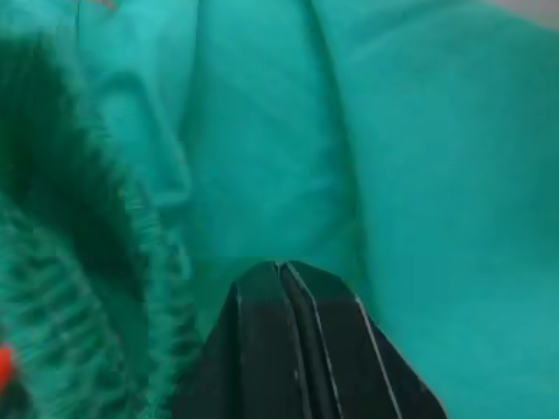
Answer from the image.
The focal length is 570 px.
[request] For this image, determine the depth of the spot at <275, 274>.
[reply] Approximately 7.7 centimeters.
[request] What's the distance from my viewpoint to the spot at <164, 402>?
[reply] Approximately 7.0 centimeters.
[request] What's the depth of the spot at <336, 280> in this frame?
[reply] Approximately 7.9 centimeters.
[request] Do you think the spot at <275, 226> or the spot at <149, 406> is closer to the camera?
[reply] The spot at <149, 406>.
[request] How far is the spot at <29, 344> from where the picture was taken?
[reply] Approximately 6.5 centimeters.
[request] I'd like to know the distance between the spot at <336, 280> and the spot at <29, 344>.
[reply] Approximately 4.1 centimeters.
